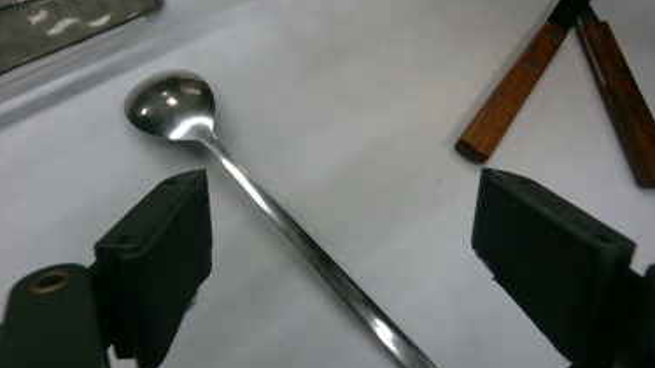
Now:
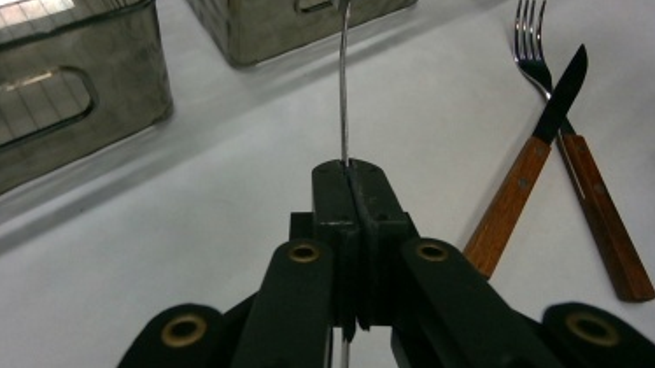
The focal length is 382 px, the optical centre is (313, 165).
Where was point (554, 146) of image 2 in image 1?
[572, 32]
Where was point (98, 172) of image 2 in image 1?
[91, 59]
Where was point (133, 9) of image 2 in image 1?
out of view
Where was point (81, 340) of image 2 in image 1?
[74, 204]
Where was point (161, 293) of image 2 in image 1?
[150, 166]
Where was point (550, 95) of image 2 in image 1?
out of view
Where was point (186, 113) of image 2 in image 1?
[176, 5]
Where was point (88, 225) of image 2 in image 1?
[81, 105]
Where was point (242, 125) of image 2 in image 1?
[233, 16]
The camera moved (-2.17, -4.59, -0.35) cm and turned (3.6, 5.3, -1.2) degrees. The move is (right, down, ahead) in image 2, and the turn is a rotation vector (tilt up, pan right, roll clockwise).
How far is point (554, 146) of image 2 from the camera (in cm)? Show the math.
Same point in image 1: (572, 32)
Lens distortion: small
Without the rotation = (572, 32) rotated by (-3.6, -5.3, 1.2) degrees = (521, 69)
Shift in y = 69 - 146 = -77 px
Pixels from centre = 69 - 165 = -96 px
Depth = (focal length · move down - pixels from centre · move ahead) / shift = (382 · (-4.59) - (-96) · (-0.35)) / (-77) = (-1753.38 - 33.6) / (-77) = -1786.98 / (-77) = 23.2 cm
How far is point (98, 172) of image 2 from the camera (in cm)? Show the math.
Same point in image 1: (91, 59)
Lens distortion: small
Without the rotation = (91, 59) rotated by (-3.6, -5.3, 1.2) degrees = (47, 74)
Shift in y = 74 - 172 = -98 px
Pixels from centre = 74 - 165 = -91 px
Depth = (focal length · move down - pixels from centre · move ahead) / shift = (382 · (-4.59) - (-91) · (-0.35)) / (-98) = (-1753.38 - 31.85) / (-98) = -1785.23 / (-98) = 18.2 cm
